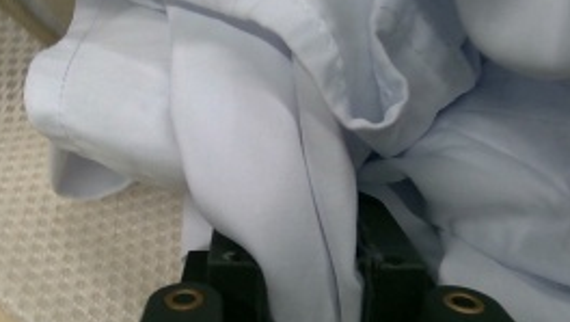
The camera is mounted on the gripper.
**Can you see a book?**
nope

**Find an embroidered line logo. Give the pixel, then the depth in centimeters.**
not in this picture

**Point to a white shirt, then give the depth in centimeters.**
<484, 135>, 9.8 cm

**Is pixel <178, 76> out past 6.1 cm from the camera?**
yep

